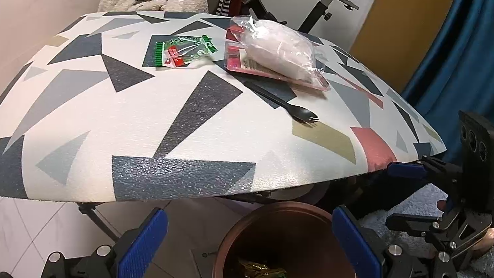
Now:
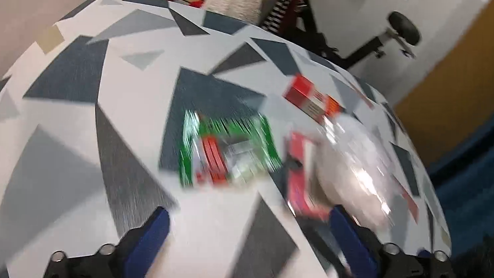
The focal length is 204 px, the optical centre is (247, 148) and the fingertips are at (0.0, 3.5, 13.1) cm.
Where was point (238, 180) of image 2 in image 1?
[192, 65]
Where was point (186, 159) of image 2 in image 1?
[158, 60]
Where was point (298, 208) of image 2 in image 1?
[234, 68]
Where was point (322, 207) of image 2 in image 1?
[257, 70]
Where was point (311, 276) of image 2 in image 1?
[255, 104]
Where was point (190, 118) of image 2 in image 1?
[159, 44]
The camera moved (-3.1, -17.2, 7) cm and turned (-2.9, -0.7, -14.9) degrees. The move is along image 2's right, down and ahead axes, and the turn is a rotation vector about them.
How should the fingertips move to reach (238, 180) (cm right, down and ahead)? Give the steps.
Same point in image 1: (192, 65)
Lens distortion: too large to triangulate
Depth by eye ≈ 18.3 cm
Right of the camera = (x - centre x) × depth / focal length = (238 - 247) × 18.3 / 204 = -0.8 cm
Down from the camera = (y - centre y) × depth / focal length = (180 - 148) × 18.3 / 204 = 2.9 cm
Offset = (right, down, depth) - fingertips = (-0.8, 2.9, 18.3) - (0.0, 3.5, 13.1) = (-0.8, -0.6, 5.2) cm
Is that point where the fingertips would close? no
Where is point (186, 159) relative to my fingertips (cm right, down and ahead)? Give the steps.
Same point in image 1: (158, 60)
Lens distortion: too large to triangulate
Depth by eye ≈ 16.6 cm
Right of the camera ≈ -5.2 cm
Down from the camera ≈ 0.9 cm
Offset = (right, down, depth) - fingertips = (-5.2, 0.9, 16.6) - (0.0, 3.5, 13.1) = (-5.2, -2.6, 3.5) cm
Is that point where the fingertips would close? no
